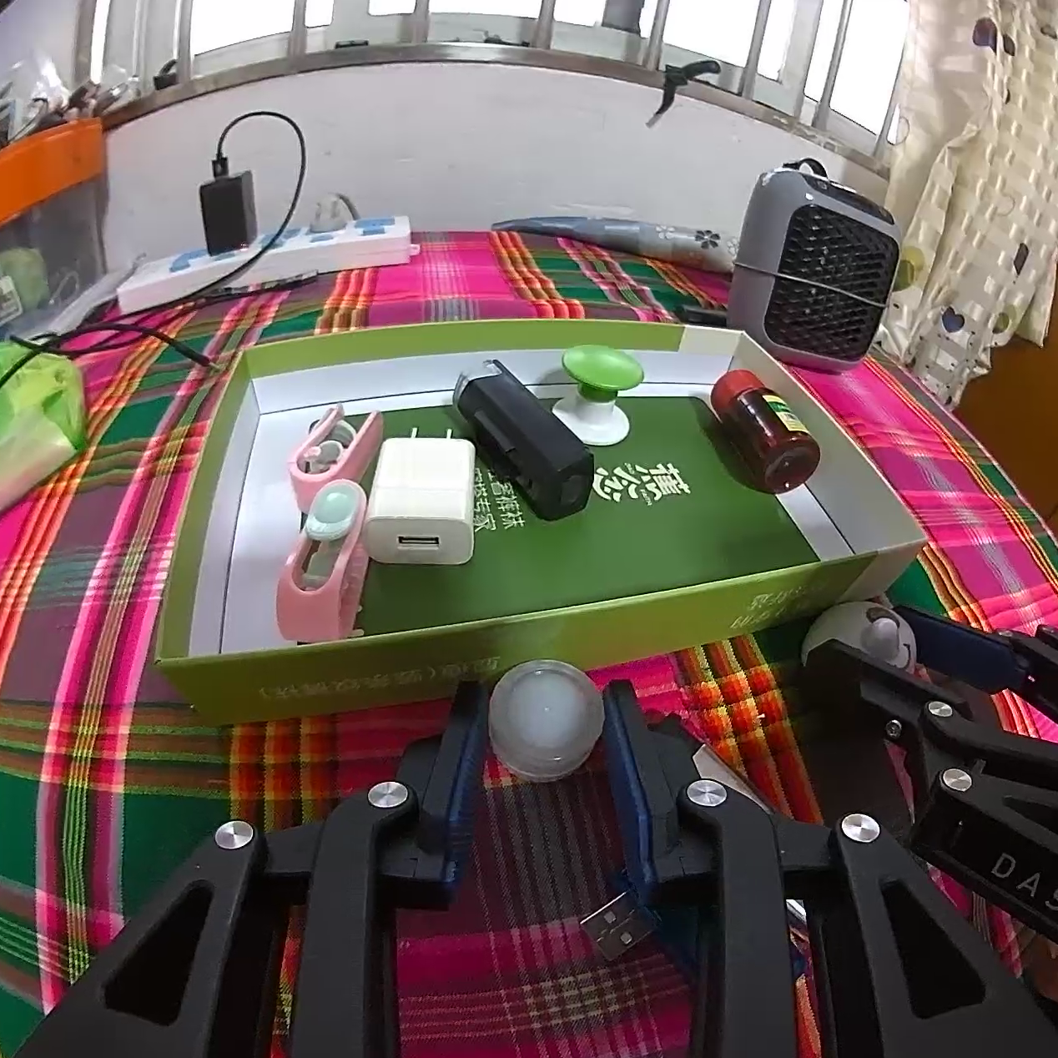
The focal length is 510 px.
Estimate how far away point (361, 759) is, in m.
0.118
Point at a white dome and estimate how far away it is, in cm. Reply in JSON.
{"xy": [546, 721], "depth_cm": 11.3}
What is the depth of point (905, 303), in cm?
47.8
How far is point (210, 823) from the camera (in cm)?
9.9
